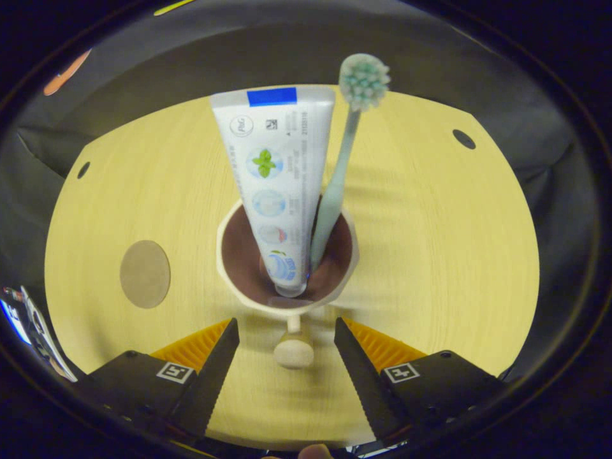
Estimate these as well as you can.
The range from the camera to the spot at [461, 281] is 7.3 in.
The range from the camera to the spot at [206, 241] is 7.7 in.
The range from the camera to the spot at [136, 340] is 5.9 in.
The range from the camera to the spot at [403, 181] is 8.8 in.
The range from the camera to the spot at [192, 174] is 8.9 in.
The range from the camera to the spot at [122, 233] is 7.8 in.
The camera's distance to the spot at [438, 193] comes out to 8.7 in.
